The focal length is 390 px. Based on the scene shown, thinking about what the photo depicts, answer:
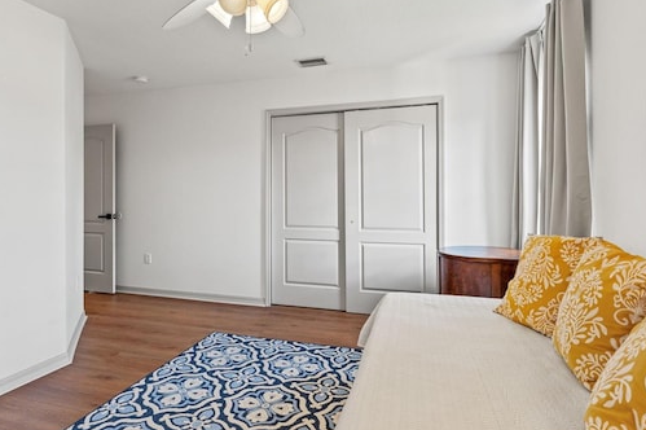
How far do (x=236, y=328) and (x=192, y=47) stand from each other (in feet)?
7.93

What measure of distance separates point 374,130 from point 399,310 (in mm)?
2251

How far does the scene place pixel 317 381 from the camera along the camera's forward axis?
2.40 m

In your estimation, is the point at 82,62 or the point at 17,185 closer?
the point at 17,185

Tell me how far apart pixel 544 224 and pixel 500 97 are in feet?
4.62

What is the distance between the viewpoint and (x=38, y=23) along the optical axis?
8.30 ft

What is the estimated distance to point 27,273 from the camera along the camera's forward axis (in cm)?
252

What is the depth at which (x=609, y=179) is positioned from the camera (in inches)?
77.1

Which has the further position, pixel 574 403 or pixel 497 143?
pixel 497 143

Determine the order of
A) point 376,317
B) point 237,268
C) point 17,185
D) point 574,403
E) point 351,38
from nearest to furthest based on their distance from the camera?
point 574,403
point 376,317
point 17,185
point 351,38
point 237,268

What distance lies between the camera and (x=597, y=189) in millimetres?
2095

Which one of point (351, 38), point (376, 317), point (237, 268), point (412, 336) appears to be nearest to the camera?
point (412, 336)

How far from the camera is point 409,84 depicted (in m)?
3.70

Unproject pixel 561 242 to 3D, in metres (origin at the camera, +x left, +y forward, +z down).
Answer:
(-1.08, 1.80, 0.12)

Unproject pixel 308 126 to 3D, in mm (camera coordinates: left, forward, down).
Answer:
(151, 4023, -919)

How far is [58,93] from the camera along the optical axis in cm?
271

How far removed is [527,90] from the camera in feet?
10.0

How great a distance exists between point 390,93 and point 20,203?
121 inches

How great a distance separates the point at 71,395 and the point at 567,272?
2685 mm

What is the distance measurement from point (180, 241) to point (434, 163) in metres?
2.87

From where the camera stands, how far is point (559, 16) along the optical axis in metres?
2.23

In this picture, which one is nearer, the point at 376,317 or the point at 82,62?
the point at 376,317

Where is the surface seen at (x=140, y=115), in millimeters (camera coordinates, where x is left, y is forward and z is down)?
(2137, 4517, -1161)
